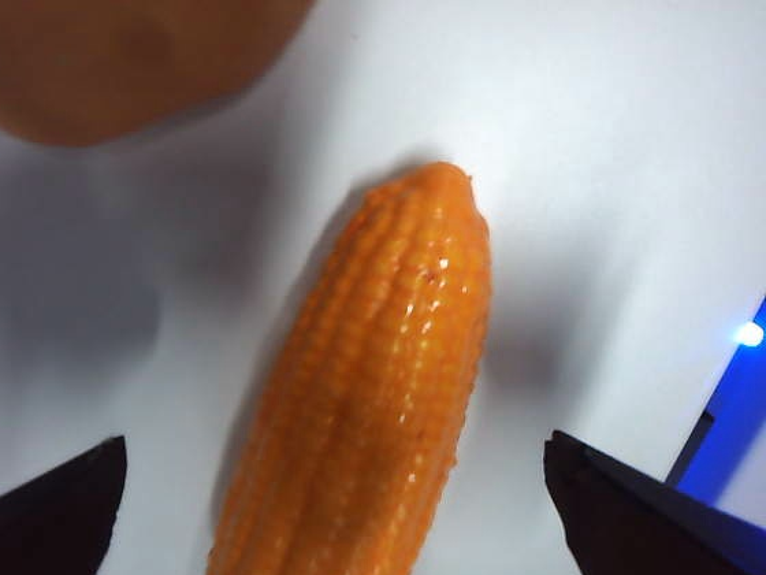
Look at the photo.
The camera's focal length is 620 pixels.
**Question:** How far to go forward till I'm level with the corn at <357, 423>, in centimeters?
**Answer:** 1.1cm

